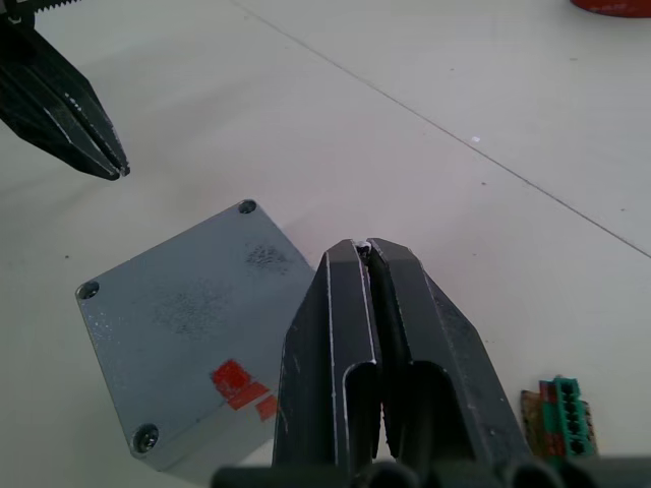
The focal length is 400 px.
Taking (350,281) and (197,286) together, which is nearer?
(350,281)

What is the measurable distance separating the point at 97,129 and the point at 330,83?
0.227 metres

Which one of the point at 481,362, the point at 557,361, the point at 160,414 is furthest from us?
the point at 557,361

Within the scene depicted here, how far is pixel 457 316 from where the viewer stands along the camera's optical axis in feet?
0.223

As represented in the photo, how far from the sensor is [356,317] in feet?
0.212

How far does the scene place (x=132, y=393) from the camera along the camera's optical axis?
116 mm

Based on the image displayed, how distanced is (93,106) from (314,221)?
12.5 centimetres

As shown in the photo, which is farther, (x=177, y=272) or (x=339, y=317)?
(x=177, y=272)

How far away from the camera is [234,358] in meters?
0.122

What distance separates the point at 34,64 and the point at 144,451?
0.453 feet

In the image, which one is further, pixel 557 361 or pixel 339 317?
pixel 557 361

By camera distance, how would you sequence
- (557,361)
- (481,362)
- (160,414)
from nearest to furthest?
(481,362) < (160,414) < (557,361)

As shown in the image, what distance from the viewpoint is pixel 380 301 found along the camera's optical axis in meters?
0.072

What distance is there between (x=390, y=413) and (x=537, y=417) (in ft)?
0.386

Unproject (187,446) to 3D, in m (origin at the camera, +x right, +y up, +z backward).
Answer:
(-0.040, -0.059, -0.114)

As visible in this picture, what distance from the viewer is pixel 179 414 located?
0.111 metres

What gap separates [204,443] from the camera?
0.390 ft

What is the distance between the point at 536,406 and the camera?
0.154 meters

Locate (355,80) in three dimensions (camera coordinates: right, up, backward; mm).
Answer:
(25, 136, -337)

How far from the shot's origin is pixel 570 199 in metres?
0.233

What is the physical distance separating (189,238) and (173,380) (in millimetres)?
56

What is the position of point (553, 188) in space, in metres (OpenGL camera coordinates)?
(0.138, 0.032, -0.240)
